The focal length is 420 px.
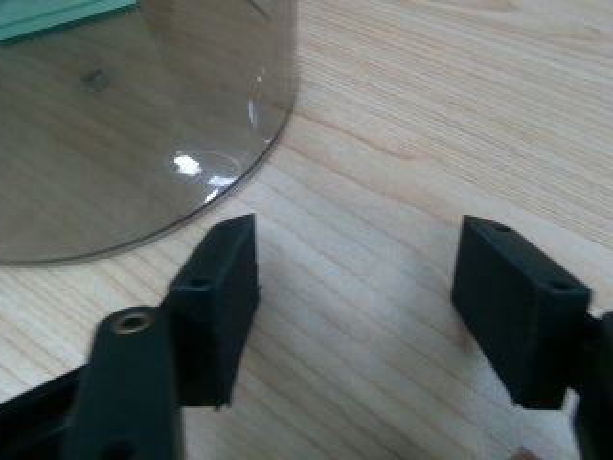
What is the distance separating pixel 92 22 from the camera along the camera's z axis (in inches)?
6.59

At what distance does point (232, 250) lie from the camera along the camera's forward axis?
7.8 cm

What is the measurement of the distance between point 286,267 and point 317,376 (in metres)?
0.030

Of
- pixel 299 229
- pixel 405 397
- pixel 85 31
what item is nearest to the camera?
pixel 405 397

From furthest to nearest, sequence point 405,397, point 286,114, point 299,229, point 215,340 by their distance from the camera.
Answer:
point 286,114, point 299,229, point 405,397, point 215,340

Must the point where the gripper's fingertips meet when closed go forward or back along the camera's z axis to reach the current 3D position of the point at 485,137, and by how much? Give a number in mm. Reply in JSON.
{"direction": "forward", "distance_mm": 22}

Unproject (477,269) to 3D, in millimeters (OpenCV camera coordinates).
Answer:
(35, 8, 84)

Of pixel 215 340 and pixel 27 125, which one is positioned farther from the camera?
pixel 27 125

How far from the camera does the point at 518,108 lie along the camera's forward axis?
14.0 cm

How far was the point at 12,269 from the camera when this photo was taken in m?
0.116

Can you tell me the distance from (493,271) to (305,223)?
0.056m

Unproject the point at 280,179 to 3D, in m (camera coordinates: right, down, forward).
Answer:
(-0.008, -0.016, 0.128)

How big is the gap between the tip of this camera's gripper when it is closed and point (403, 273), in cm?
1.6

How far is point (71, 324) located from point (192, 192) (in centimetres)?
4.8

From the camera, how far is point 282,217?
121 mm

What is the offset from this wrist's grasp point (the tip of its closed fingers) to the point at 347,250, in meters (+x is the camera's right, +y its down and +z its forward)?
(0.000, -0.001, 0.003)

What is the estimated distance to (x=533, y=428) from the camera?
0.092 metres

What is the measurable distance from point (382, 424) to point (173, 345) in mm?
54

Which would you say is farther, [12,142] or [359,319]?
[12,142]

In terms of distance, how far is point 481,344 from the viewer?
90 millimetres

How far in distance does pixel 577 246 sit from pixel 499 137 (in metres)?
0.042

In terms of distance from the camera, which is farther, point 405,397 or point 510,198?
point 510,198

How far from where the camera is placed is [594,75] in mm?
147

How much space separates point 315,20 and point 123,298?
127 mm

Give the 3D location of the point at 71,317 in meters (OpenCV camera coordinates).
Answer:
(-0.061, 0.023, 0.108)

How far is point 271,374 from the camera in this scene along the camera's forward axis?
0.327 feet

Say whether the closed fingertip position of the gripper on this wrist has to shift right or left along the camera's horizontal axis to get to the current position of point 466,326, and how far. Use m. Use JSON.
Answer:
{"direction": "right", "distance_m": 0.029}
